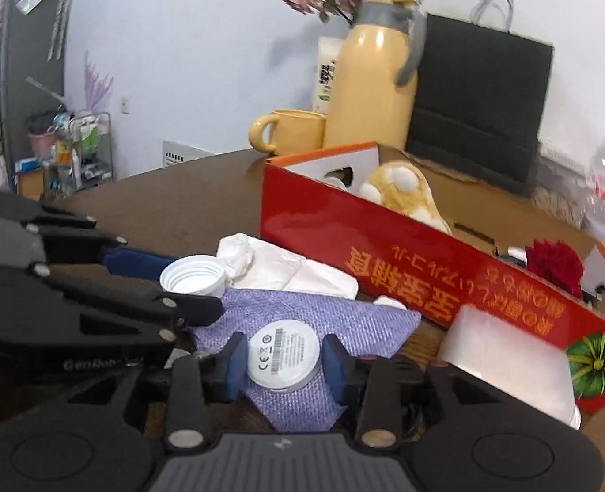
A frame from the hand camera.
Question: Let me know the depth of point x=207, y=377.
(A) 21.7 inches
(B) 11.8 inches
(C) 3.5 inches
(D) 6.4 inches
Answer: C

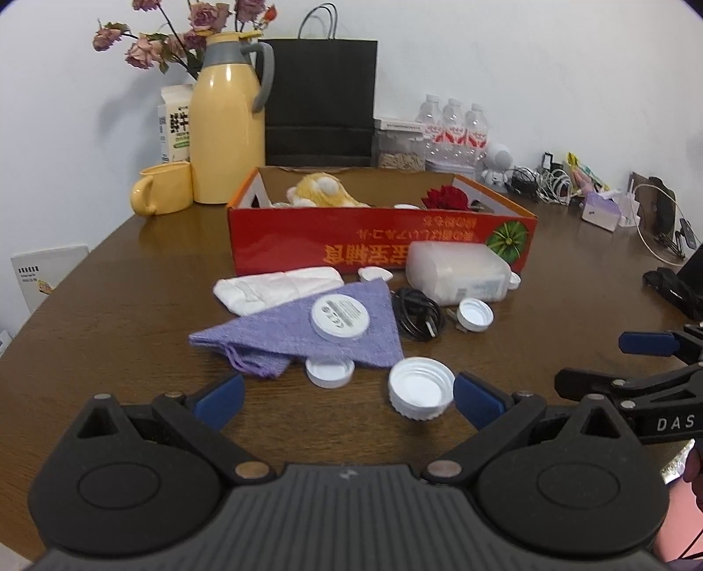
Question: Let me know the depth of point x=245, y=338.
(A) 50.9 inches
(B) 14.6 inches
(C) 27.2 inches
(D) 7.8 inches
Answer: D

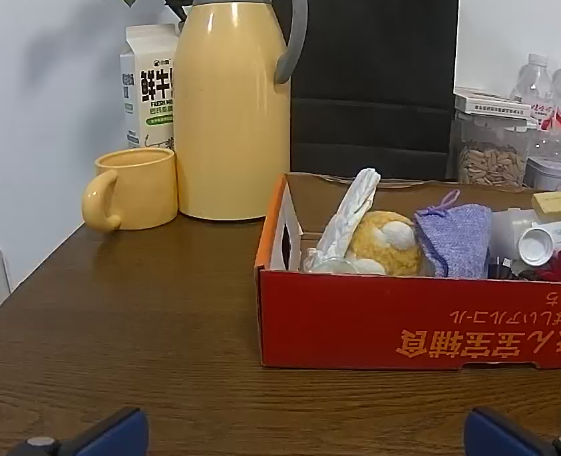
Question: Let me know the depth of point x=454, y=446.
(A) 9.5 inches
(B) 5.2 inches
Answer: A

